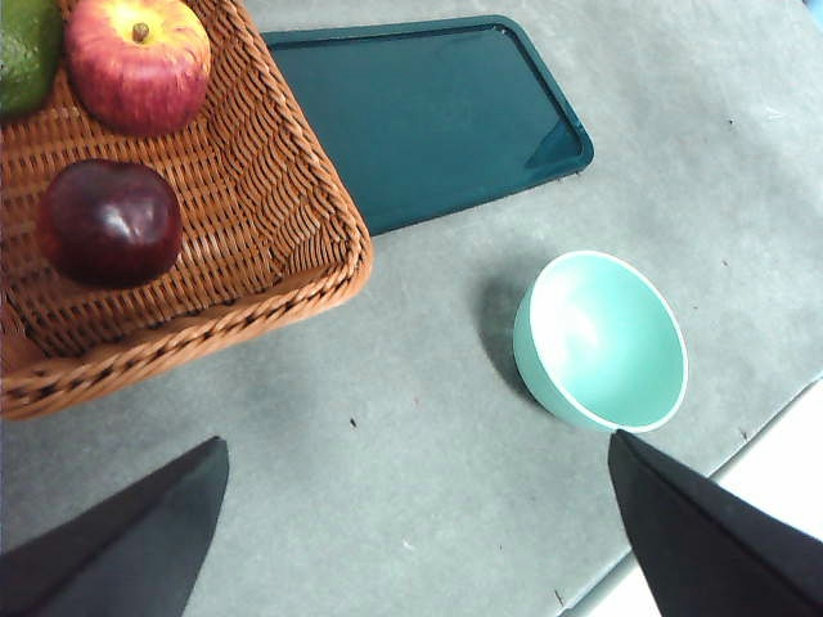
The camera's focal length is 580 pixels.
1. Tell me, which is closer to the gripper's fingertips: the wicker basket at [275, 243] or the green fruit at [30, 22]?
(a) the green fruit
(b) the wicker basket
(b)
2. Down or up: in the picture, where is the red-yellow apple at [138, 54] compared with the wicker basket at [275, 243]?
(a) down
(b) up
(b)
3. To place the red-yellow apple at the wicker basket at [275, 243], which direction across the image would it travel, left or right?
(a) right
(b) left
(a)
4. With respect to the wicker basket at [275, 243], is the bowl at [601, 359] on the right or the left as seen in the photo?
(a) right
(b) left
(a)
